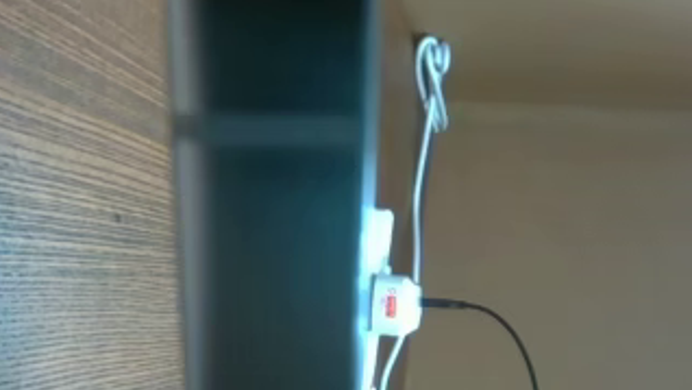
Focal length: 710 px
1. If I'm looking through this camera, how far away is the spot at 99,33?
0.227 meters or so.
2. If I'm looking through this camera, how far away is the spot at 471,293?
0.927 meters or so.
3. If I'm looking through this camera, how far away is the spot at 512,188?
0.943 meters or so.
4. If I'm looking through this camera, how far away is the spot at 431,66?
0.818 meters or so.
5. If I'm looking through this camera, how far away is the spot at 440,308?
0.931 meters or so.
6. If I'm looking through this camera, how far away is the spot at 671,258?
0.890 meters or so.
